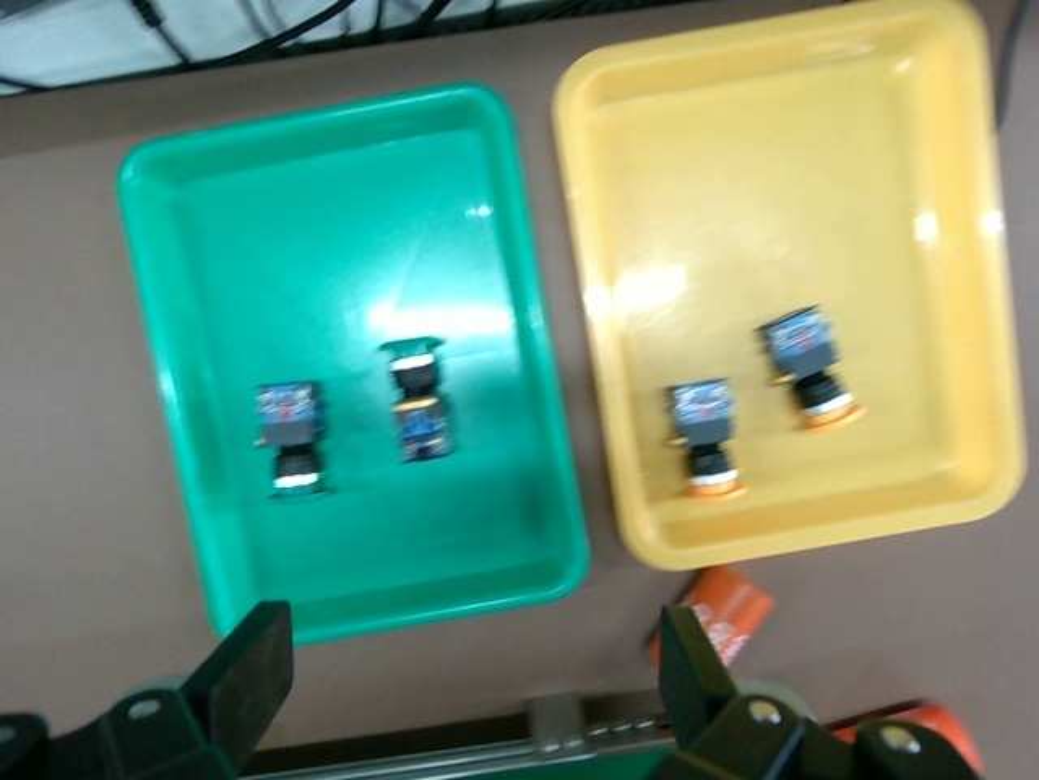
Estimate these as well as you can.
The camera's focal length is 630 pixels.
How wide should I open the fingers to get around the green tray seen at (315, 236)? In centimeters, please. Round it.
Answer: 25
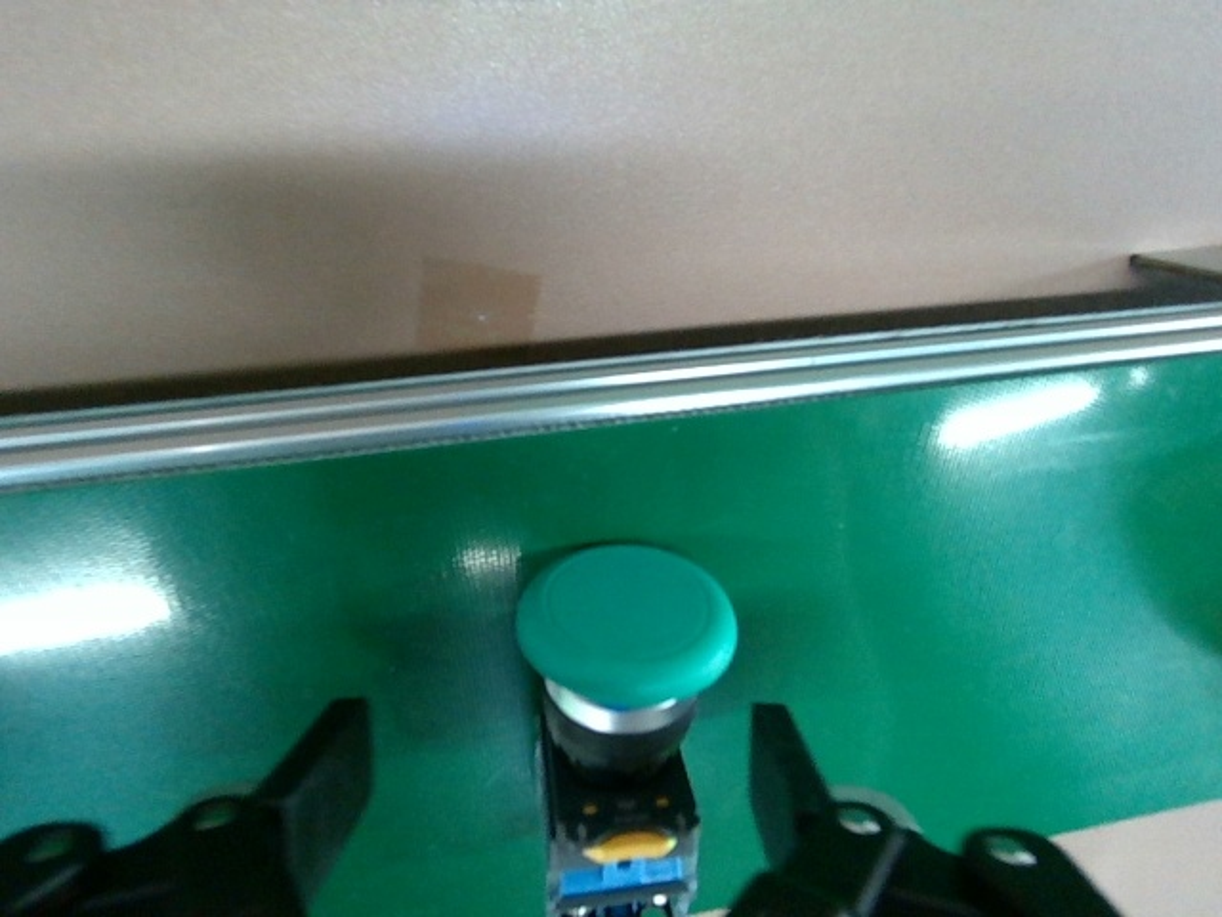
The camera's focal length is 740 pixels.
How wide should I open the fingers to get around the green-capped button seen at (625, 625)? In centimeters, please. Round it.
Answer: 4
